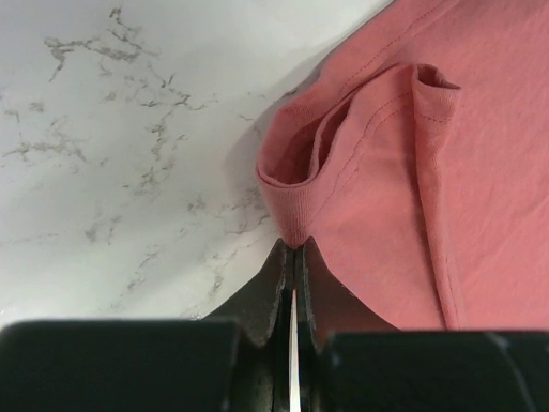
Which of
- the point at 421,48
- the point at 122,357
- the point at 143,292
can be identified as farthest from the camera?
the point at 421,48

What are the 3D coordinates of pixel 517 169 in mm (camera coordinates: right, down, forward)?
(161, -24, 267)

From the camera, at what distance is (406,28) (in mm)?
181

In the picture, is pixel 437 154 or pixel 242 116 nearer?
pixel 242 116

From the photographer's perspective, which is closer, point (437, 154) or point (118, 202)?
point (118, 202)

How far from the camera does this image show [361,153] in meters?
0.19

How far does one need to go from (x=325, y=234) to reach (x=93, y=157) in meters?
0.10

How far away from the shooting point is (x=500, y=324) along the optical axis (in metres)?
0.32

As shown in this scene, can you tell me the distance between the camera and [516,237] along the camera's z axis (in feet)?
0.96

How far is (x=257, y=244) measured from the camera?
0.562 ft

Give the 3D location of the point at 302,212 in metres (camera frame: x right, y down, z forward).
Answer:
(0.011, 0.002, 0.161)

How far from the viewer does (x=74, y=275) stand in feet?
0.45

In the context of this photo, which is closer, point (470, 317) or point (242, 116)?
point (242, 116)

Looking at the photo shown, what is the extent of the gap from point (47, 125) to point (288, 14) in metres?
0.09

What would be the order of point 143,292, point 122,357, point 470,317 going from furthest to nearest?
point 470,317, point 143,292, point 122,357

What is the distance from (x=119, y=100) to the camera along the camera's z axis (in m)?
0.13

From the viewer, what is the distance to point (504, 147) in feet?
0.83

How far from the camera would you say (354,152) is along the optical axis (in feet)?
0.61

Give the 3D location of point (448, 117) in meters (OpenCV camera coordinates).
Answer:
(0.086, -0.044, 0.200)

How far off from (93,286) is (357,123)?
120 mm

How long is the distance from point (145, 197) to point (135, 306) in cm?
4.0

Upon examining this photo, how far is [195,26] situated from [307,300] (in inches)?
3.73

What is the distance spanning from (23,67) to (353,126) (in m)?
0.12
